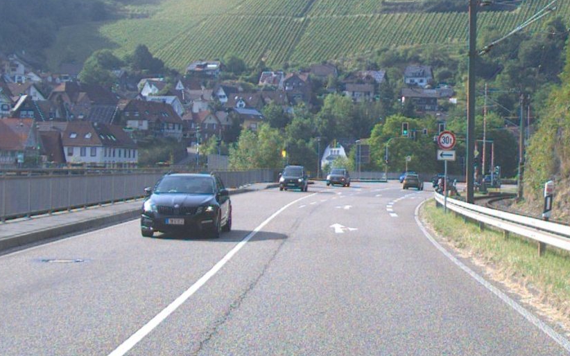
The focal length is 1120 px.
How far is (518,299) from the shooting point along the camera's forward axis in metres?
13.8

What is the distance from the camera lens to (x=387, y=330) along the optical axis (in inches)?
439

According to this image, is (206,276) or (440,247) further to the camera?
(440,247)

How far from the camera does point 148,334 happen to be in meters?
10.9

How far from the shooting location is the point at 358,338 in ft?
34.6

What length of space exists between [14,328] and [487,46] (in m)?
28.6

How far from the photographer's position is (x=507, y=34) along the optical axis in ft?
123

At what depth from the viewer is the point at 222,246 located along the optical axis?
2365 centimetres

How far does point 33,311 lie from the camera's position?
12744mm

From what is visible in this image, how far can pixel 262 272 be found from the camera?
17.6 metres

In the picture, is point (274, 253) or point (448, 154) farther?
point (448, 154)

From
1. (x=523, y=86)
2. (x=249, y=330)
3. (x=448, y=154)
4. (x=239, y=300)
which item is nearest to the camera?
(x=249, y=330)

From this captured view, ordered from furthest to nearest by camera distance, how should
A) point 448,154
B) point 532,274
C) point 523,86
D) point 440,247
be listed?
point 523,86 → point 448,154 → point 440,247 → point 532,274

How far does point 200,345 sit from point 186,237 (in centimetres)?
1608

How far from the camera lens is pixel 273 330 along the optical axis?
11.1 m

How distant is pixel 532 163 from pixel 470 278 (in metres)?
57.0

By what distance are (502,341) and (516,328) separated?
3.00ft

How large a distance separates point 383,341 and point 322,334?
704mm

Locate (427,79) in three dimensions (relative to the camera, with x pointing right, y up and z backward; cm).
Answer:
(467, 309, -3640)

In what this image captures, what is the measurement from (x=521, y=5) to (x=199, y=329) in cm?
2872

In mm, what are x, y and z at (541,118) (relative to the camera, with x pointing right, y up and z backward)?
(14119, 3143, -60798)

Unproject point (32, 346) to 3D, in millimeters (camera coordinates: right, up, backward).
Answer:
(-2236, -1429, -10212)

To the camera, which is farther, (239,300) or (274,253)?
(274,253)
